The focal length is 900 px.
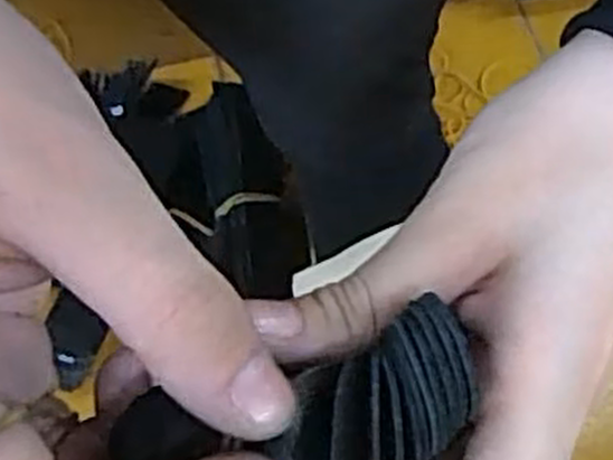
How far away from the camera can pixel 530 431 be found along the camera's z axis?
0.536ft

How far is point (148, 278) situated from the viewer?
0.159 metres

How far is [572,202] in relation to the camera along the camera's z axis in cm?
17.9

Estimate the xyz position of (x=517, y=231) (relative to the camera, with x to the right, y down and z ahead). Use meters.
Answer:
(0.043, 0.000, 0.180)

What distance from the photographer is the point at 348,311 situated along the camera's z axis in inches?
7.32

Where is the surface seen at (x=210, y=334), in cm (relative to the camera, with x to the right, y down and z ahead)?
(-1.4, 1.8, 15.9)

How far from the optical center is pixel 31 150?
162mm

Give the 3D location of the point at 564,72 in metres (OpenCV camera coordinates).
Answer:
(0.058, -0.036, 0.198)

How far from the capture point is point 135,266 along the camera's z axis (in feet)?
0.521

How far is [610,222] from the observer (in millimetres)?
180

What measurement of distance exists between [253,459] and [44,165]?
0.059 metres

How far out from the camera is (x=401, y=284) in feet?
0.613

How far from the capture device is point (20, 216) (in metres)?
0.162
